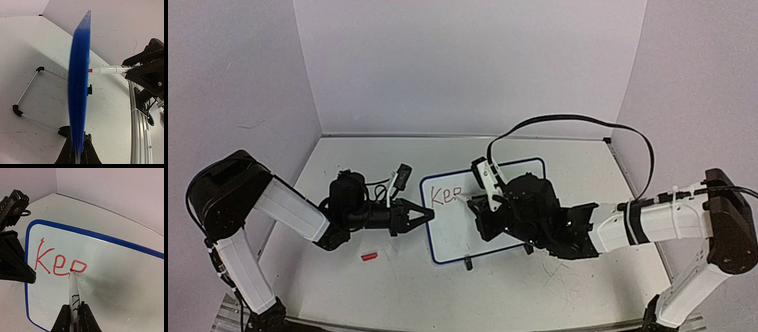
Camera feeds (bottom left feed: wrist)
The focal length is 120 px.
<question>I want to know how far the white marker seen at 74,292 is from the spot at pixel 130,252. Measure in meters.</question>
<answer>approximately 0.070 meters</answer>
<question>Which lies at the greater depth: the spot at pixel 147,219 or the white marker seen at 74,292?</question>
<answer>the spot at pixel 147,219</answer>
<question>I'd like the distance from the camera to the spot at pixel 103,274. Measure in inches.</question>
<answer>approximately 5.2 inches</answer>
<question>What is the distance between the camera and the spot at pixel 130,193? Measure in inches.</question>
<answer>approximately 18.5 inches</answer>
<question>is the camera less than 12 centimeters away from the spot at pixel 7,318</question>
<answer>no</answer>
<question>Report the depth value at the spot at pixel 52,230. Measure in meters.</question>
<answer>approximately 0.135 meters</answer>
